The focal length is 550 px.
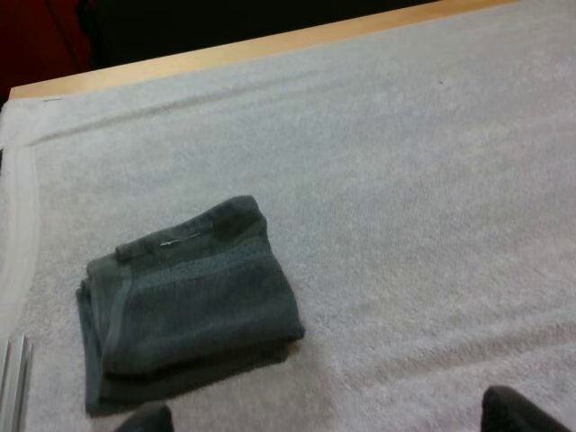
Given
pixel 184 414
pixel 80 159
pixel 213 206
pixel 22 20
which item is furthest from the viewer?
pixel 22 20

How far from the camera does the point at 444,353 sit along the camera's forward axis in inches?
15.41

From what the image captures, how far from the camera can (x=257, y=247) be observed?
0.444 meters

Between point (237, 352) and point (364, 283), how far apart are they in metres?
0.115

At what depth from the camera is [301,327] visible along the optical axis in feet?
1.355

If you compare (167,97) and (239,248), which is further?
(167,97)

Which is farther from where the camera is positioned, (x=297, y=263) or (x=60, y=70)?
(x=60, y=70)

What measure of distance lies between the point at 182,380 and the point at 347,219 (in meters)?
0.197

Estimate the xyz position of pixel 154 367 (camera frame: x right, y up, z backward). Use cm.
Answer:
(-10.4, -10.2, -39.3)

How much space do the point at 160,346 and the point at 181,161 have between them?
0.807 ft

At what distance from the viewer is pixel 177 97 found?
66.1cm

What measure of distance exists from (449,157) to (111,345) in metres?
0.336

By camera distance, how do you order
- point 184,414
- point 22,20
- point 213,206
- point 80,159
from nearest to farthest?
point 184,414 < point 213,206 < point 80,159 < point 22,20

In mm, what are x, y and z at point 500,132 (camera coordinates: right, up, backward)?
(194, 89, -530)

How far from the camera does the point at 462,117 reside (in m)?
0.557

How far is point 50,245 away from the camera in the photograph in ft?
1.721

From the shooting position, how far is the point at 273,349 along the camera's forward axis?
411 mm

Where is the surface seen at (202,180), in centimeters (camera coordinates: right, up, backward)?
(-9.8, 4.5, -55.4)

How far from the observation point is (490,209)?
468 millimetres

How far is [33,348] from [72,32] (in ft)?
3.153

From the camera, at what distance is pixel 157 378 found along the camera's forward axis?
0.400 meters

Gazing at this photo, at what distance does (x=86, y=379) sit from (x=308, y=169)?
268mm
